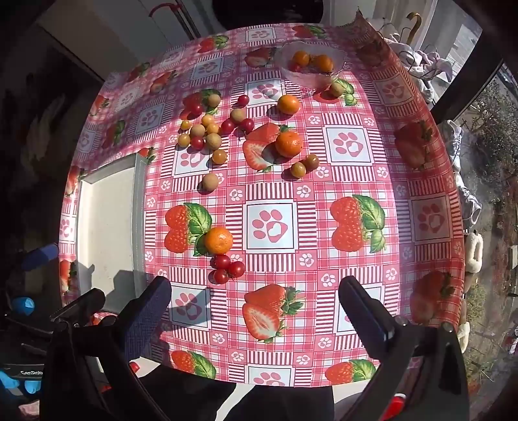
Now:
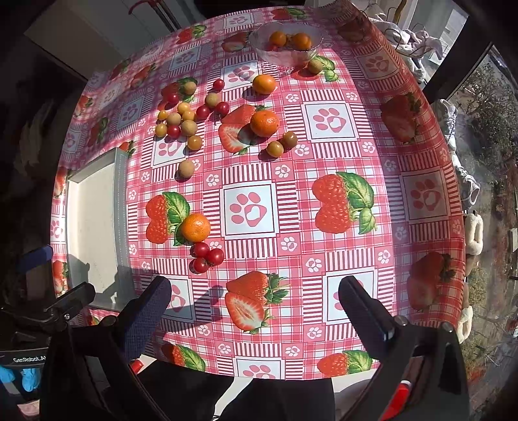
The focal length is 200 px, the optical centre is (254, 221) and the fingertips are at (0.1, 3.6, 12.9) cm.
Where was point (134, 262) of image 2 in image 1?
[149, 269]
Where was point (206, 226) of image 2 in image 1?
[229, 239]
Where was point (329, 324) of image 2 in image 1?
[338, 335]
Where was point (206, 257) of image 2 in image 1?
[227, 269]
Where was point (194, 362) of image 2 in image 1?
[204, 369]
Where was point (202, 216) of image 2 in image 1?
[224, 229]
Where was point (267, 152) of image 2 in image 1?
[290, 172]
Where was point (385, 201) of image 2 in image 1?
[394, 223]
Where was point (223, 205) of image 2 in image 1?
[245, 220]
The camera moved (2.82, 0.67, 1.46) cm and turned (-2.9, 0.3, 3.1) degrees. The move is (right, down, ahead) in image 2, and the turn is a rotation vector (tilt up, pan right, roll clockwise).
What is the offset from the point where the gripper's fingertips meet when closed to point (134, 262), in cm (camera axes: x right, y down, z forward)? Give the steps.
Match in image 1: (149, 269)
Lens distortion: too large to triangulate
Estimated depth ≈ 29.2 cm
Right of the camera ≈ -20.5 cm
Down from the camera ≈ 7.1 cm
From the fingertips = (right, down, depth) - fingertips = (-20.5, 7.1, 29.2) - (0.1, 3.6, 12.9) = (-20.6, 3.5, 16.3) cm
Is that point where the fingertips would close? no
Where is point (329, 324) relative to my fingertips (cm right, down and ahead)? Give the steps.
Match in image 1: (338, 335)
Lens distortion: too large to triangulate
Estimated depth ≈ 22.5 cm
Right of the camera ≈ 9.9 cm
Down from the camera ≈ 13.7 cm
From the fingertips = (right, down, depth) - fingertips = (9.9, 13.7, 22.5) - (0.1, 3.6, 12.9) = (9.8, 10.1, 9.6) cm
Is that point where the fingertips would close? no
